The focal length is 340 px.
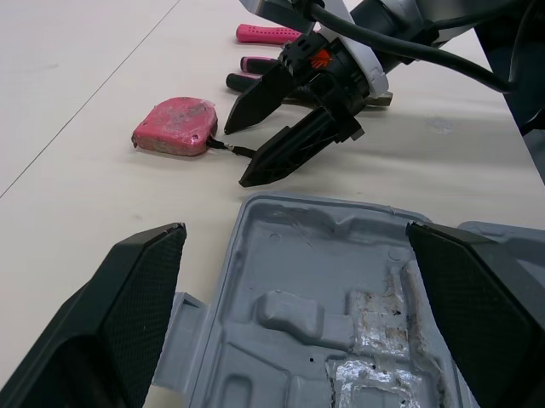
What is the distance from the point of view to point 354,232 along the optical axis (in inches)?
8.32

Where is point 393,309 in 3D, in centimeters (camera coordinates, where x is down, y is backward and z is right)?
(5.7, -18.3, 6.9)

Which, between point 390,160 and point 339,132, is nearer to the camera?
point 339,132

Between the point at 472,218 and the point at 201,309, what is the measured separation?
18.9 centimetres

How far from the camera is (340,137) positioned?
0.711 feet

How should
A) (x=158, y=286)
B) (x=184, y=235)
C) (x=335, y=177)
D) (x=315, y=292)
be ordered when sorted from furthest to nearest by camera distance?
1. (x=335, y=177)
2. (x=315, y=292)
3. (x=184, y=235)
4. (x=158, y=286)

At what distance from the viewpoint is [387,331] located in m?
0.17

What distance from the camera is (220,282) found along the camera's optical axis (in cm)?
18.0

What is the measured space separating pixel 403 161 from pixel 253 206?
13.3 cm

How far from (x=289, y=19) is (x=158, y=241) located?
0.17 metres

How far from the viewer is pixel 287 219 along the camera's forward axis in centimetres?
21.9

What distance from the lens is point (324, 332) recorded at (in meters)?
0.17

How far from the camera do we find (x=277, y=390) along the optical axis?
157mm

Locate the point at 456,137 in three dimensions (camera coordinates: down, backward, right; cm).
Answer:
(-6.1, -28.5, 16.1)

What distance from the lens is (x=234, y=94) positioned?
0.33 metres

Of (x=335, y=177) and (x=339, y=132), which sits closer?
(x=339, y=132)

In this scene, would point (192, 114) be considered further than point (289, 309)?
Yes

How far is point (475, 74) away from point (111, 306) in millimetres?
196

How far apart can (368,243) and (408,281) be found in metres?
0.03

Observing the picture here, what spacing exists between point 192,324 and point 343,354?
7.7 cm

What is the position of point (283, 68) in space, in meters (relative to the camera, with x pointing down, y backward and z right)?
(-0.105, -0.251, 0.010)

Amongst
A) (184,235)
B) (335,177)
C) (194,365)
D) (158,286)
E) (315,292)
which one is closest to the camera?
(158,286)
